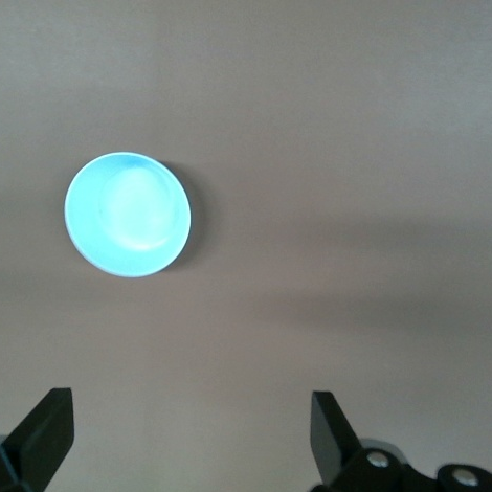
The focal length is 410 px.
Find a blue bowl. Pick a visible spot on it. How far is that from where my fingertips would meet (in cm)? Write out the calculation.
Where the fingertips would meet: pixel (195, 400), depth ≈ 16.4 cm
Blue bowl: pixel (126, 204), depth ≈ 41.8 cm
Forward = object depth - fingertip depth = 41.8 - 16.4 = 25.4 cm
Right of the fingertips ≈ -8.8 cm
Down from the fingertips ≈ -10.9 cm
Distance = √(forward² + right² + down²) = √(25.4² + (-8.8)² + (-10.9)²) = 29.0 cm
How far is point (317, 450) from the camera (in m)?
0.137
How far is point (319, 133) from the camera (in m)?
0.391
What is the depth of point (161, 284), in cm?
44.6
